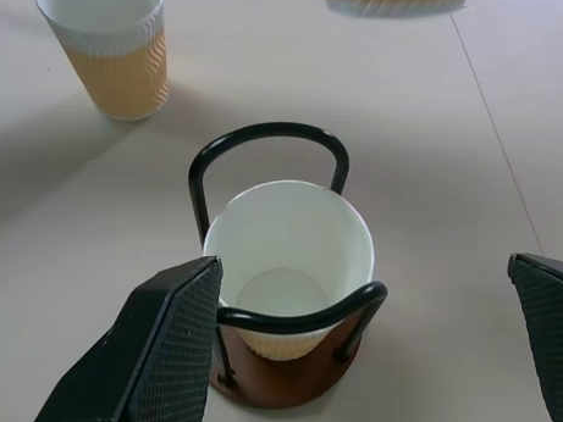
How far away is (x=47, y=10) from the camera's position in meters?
0.297

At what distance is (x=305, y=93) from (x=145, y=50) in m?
0.131

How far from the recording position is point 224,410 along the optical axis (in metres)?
0.262

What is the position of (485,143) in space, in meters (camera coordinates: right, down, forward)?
(0.163, -0.054, 0.376)

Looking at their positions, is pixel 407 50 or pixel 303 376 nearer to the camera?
pixel 303 376

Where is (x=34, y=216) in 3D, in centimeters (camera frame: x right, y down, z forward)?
(-15.7, 0.4, 31.9)

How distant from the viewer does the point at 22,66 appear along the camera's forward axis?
38.1cm

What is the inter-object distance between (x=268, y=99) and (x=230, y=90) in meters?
0.030

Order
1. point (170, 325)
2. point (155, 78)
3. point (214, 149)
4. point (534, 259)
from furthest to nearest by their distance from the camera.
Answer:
point (155, 78) > point (214, 149) > point (534, 259) > point (170, 325)

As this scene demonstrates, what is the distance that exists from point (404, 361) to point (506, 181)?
0.169 metres

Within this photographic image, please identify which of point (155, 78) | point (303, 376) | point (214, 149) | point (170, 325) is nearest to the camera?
point (170, 325)

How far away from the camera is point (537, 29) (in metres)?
0.449

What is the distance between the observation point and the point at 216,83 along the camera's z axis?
0.383 m

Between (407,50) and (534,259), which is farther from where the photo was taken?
(407,50)

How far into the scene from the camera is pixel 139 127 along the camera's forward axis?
35.9cm

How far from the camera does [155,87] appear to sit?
1.107 ft

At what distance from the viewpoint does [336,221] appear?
223 mm

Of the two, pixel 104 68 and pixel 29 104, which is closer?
pixel 104 68

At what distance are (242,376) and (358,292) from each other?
0.125 metres

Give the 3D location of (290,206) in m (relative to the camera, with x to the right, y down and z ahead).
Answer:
(0.004, -0.002, 0.225)

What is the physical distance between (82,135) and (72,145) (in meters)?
0.010

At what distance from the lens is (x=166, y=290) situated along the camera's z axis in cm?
7.9
